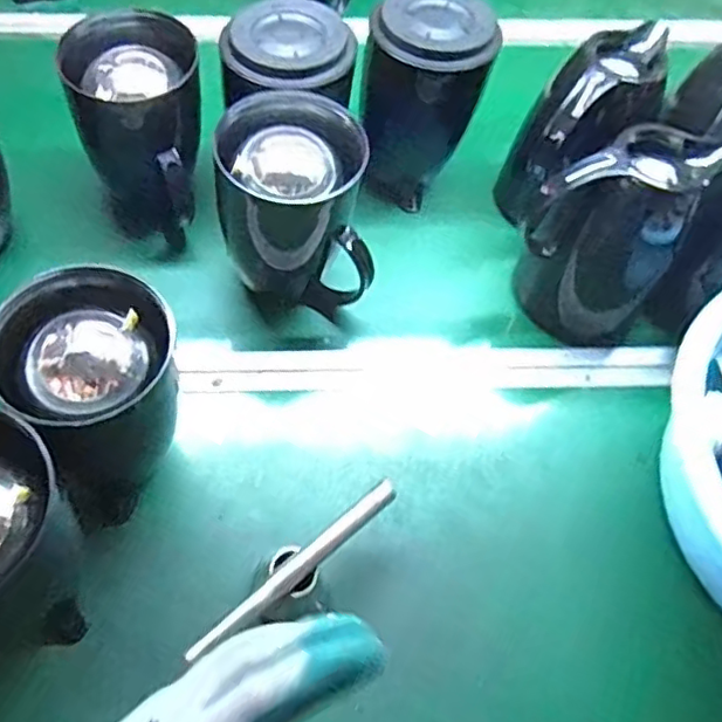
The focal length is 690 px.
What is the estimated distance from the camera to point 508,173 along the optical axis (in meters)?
0.79

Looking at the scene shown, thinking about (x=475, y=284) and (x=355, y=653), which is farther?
(x=475, y=284)

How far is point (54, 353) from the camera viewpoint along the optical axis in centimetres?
46.8

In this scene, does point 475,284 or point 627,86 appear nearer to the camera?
point 627,86

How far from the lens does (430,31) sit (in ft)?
2.16

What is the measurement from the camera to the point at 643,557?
0.65 m

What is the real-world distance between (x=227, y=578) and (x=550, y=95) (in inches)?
22.28

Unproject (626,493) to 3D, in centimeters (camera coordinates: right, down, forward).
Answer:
(23.9, 12.1, 67.0)

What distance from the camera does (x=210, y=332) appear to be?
70.2cm

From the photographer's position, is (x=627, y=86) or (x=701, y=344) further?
(x=627, y=86)

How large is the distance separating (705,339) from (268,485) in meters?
0.39

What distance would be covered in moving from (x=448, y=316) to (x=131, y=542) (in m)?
0.41

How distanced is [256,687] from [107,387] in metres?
0.26

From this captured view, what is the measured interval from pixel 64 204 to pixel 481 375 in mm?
683

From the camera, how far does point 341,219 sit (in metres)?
0.62

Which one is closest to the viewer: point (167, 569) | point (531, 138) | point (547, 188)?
point (167, 569)

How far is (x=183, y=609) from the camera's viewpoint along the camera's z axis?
56.4cm

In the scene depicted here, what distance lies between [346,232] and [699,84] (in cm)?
40.0

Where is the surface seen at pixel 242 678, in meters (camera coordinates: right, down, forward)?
(-0.053, 0.138, 0.300)

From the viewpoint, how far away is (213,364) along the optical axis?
0.66 metres

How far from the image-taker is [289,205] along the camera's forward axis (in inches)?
23.39

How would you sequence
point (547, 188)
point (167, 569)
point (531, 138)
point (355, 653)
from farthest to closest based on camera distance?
point (531, 138)
point (547, 188)
point (167, 569)
point (355, 653)

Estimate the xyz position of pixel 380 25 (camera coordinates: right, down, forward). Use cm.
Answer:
(1.6, -31.9, 65.3)
